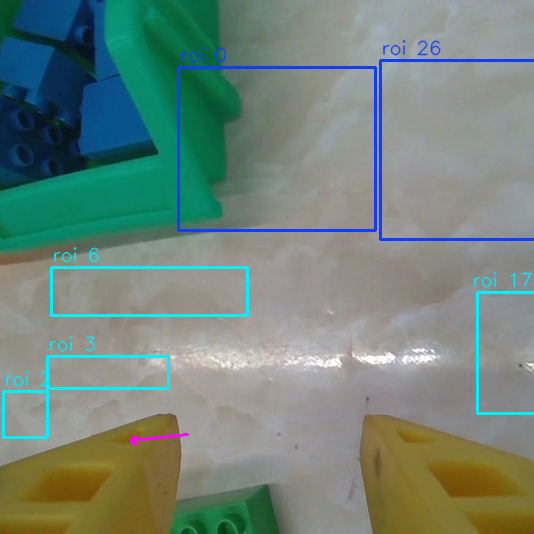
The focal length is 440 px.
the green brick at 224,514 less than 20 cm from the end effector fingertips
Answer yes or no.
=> Yes
